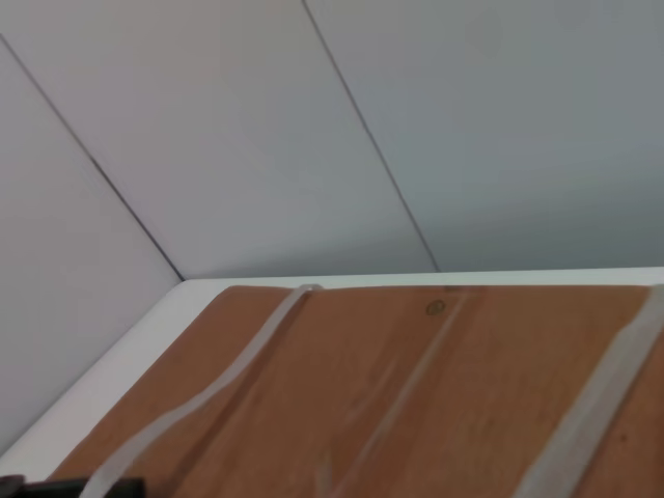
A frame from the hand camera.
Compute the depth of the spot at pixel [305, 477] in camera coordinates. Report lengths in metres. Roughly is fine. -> 0.28 metres
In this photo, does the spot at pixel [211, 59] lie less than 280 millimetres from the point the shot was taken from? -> no
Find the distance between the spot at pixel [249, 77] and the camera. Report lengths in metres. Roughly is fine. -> 0.65 metres
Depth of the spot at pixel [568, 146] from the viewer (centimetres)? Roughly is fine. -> 52 centimetres
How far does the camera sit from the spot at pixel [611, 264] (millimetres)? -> 579 millimetres
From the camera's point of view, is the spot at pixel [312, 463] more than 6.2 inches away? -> yes
